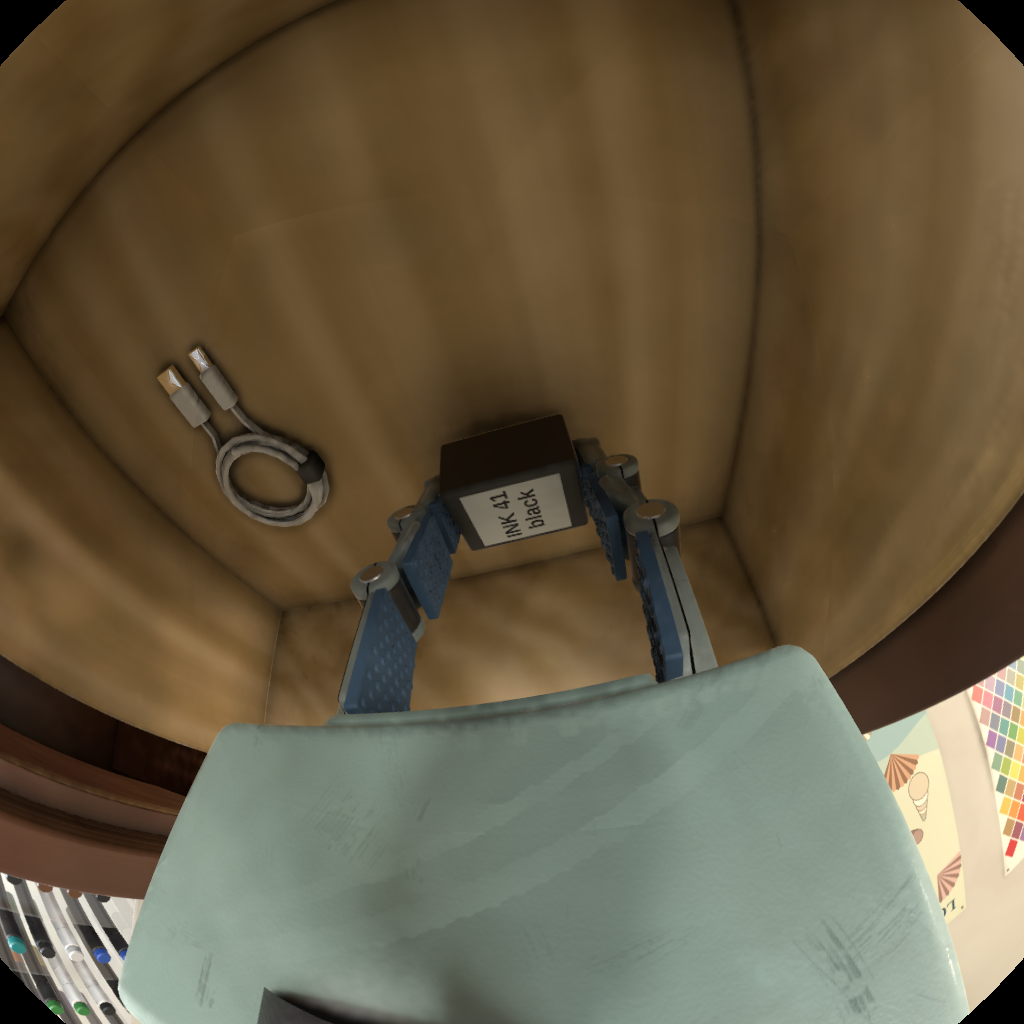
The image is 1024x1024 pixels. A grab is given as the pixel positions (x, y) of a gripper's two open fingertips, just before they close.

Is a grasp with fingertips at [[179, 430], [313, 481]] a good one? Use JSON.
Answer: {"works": false, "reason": "finger_hits_object"}

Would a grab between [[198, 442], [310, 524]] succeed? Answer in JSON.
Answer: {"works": true}

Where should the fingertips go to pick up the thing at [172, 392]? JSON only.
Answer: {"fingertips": [[213, 489], [286, 413]]}

